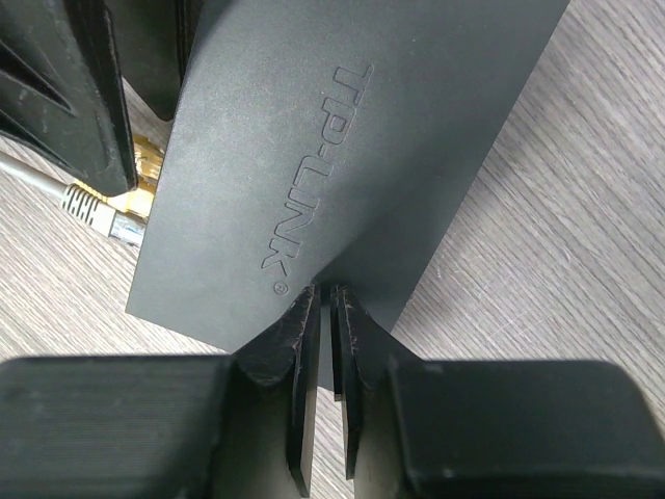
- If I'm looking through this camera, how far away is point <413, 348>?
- Depth: 0.181 metres.
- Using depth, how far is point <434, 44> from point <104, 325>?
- approx 0.205 metres
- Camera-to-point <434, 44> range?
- Point <434, 44> sits about 0.119 metres away.
